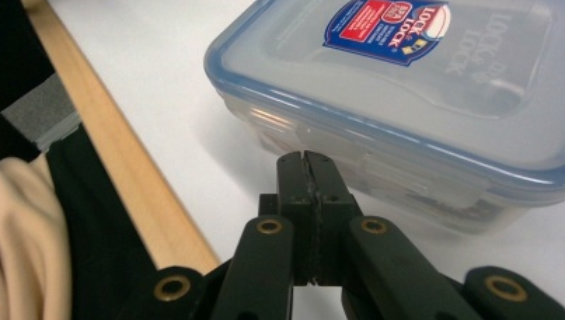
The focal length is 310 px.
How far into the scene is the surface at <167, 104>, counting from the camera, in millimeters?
199
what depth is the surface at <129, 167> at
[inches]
7.4
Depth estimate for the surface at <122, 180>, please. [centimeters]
18.6
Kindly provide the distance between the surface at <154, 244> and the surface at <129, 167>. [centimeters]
5.7
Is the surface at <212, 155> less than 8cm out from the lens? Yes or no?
no
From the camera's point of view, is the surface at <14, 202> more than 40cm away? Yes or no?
no
